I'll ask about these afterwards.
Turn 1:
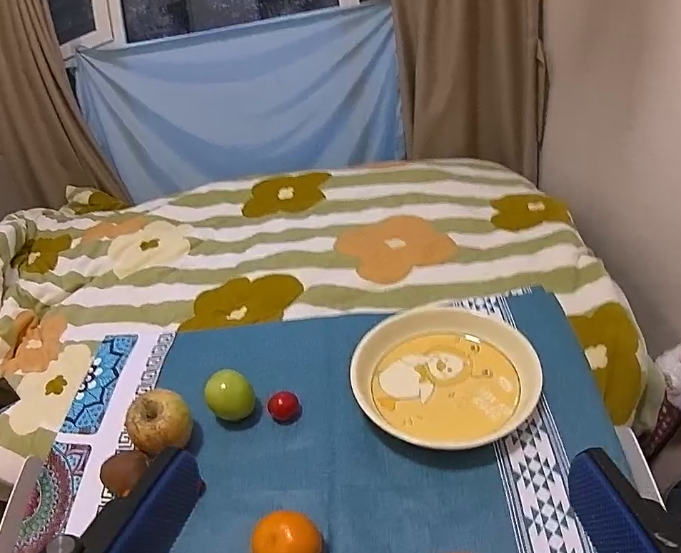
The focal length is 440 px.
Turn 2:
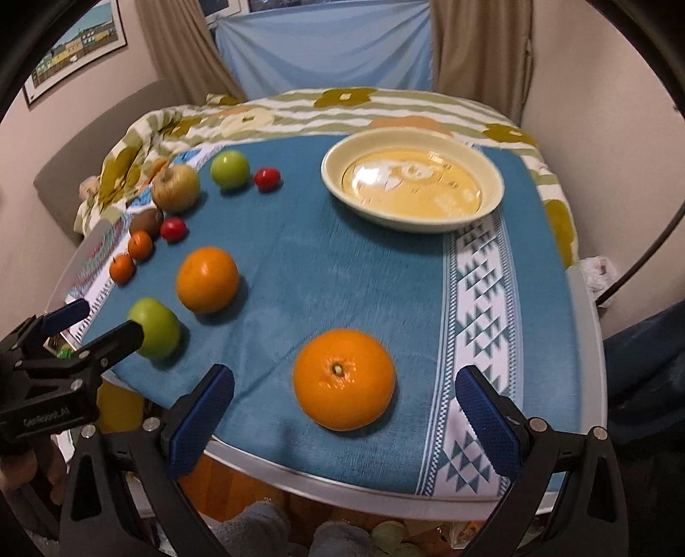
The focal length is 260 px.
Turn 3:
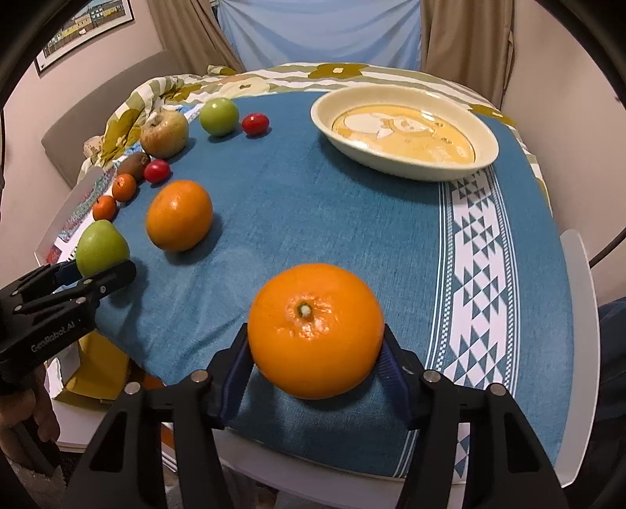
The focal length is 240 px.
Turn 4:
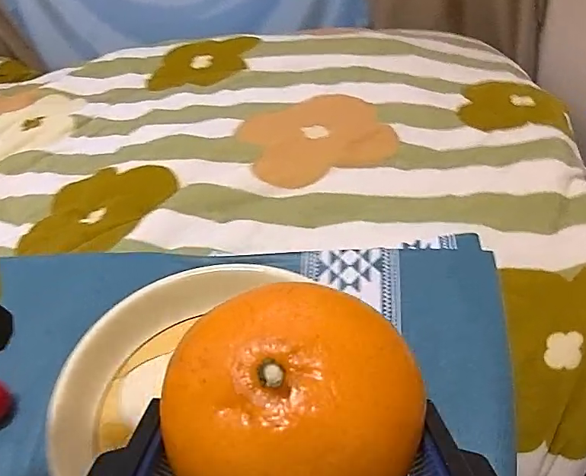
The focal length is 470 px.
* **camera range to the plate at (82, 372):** 10 inches
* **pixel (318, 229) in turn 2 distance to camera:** 10 inches
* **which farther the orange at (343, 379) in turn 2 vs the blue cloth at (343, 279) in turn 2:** the blue cloth
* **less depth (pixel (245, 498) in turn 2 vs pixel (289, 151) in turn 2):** pixel (289, 151) in turn 2
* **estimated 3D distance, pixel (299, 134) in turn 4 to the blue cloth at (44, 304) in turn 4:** 22 inches
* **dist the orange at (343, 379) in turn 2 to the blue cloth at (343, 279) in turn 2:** 4 inches
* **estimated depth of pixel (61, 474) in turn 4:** 8 inches
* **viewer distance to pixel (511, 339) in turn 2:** 7 inches
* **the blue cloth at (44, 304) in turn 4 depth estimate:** 14 inches
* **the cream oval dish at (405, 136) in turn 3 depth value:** 9 inches
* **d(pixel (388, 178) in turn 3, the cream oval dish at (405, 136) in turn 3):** 3 inches
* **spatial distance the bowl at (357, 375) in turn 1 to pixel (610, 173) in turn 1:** 40 inches
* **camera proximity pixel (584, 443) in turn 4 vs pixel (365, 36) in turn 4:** pixel (584, 443) in turn 4
